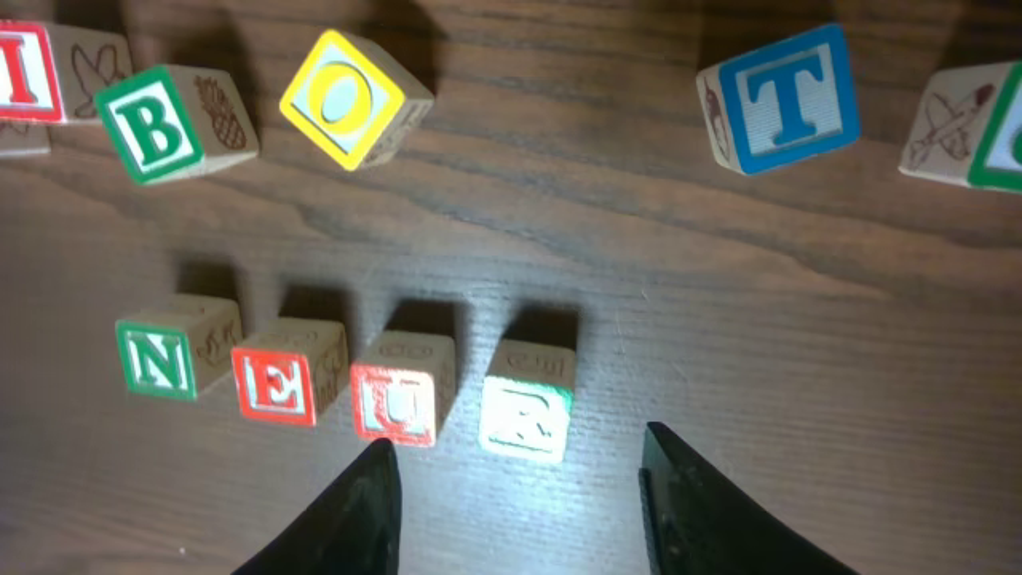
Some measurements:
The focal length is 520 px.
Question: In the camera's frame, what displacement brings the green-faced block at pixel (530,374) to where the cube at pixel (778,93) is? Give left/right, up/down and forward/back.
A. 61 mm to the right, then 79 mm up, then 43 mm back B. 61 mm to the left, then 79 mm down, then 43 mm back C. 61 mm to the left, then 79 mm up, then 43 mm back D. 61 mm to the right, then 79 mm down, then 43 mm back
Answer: A

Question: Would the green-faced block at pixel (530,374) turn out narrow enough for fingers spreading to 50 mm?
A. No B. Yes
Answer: B

